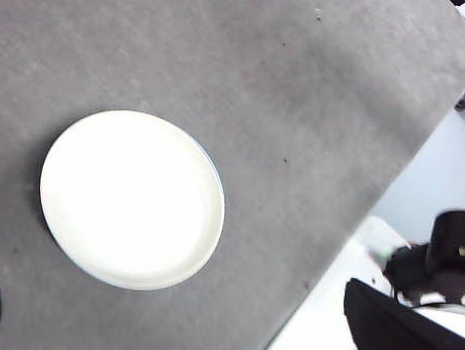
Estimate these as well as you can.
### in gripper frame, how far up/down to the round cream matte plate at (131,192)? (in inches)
4.7 inches down

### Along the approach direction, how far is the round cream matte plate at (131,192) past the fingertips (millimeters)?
374 millimeters

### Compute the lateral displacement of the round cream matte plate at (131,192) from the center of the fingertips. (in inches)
1.9 inches to the left

